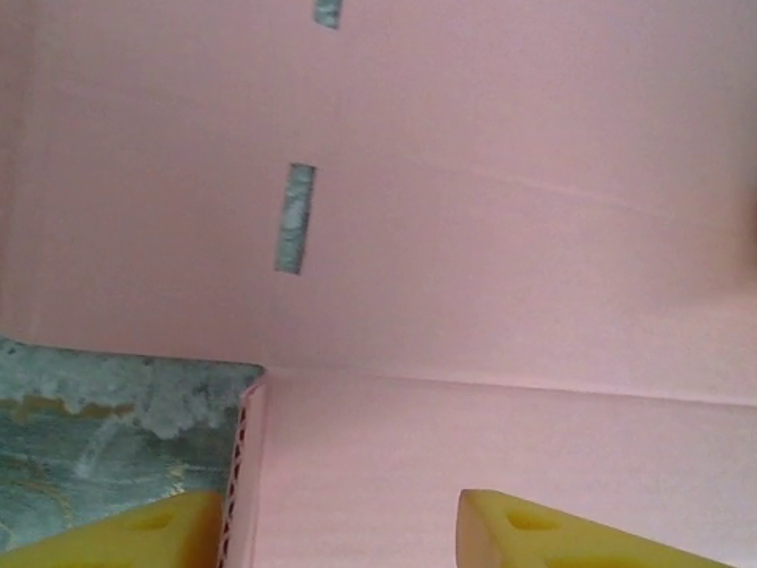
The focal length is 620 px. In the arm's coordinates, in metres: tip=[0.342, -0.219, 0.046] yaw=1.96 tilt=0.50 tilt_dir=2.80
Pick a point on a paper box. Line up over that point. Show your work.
Paper box: pixel (548, 119)
Spot straight below the gripper: (286, 462)
Error right in the picture ≈ 0.056 m
Error up in the picture ≈ 0.068 m
Picture right, in the arm's axes = (cos(yaw), sin(yaw)) = (cos(1.96), sin(1.96)) = (-0.379, 0.925)
Picture up, in the arm's axes = (-sin(yaw), cos(yaw)) = (-0.925, -0.379)
Move = error right * picture right + error up * picture up = 0.056 * (-0.379, 0.925) + 0.068 * (-0.925, -0.379) = (-0.084, 0.026) m
New position = tip + move = (0.342, -0.219) + (-0.084, 0.026) = (0.258, -0.193) m
Distance to move = sqrt((-0.084)^2 + 0.026^2) = 0.088 m
Lined up before moving (within 0.02 m)? 0.088 >= 0.02, so no
